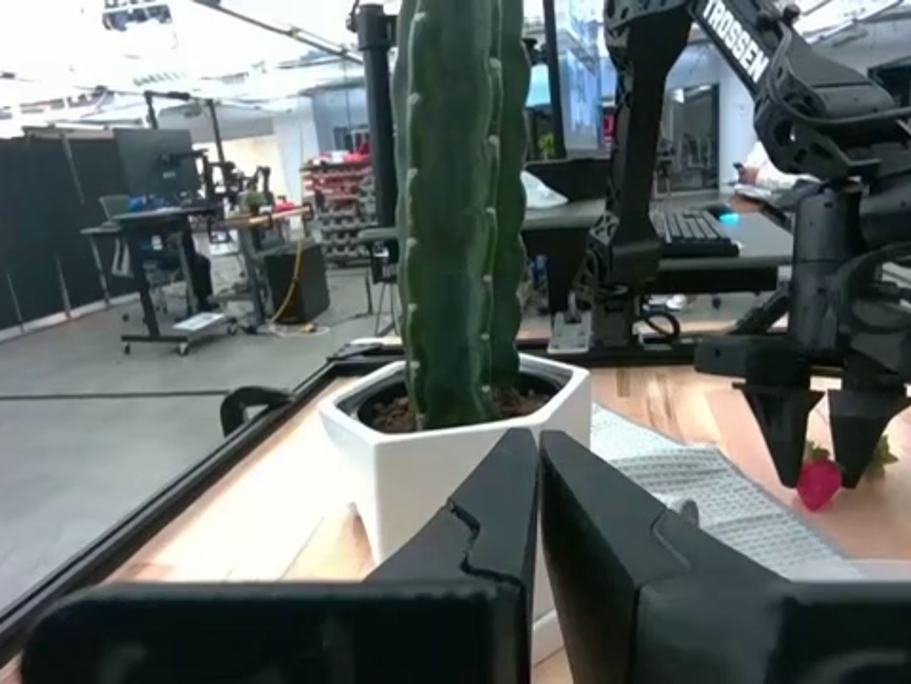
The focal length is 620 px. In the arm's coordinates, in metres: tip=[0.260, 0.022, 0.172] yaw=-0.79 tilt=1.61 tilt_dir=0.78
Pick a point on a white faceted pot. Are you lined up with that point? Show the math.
White faceted pot: at (409, 468)
Spot straight below the gripper: below the image
Offset right in the image ≈ -0.054 m
Offset up in the image ≈ 0.162 m
Image right, in the arm's axes = (cos(yaw), sin(yaw)) = (cos(-0.79), sin(-0.79)) = (0.704, -0.710)
Image up, in the arm's axes = (-sin(yaw), cos(yaw)) = (0.710, 0.704)
Move = offset right · image right + offset up · image up = -0.054 · (0.704, -0.710) + 0.162 · (0.710, 0.704) = (0.077, 0.152) m
New position = tip + move = (0.260, 0.022) + (0.077, 0.152) = (0.337, 0.174) m
Length of the move = √(0.077² + 0.152²) = 0.170 m
Lined up (within 0.02 m)? 0.170 ≥ 0.02, so no
